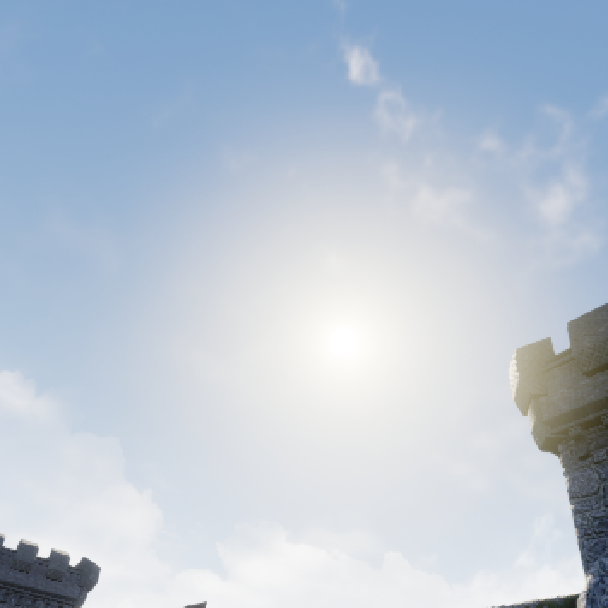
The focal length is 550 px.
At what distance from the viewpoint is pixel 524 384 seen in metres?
17.1

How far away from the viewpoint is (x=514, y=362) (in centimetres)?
1803

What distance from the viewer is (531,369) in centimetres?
1745

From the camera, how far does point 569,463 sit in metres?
15.6

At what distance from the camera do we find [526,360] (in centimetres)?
1770

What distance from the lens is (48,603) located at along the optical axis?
40.9 metres
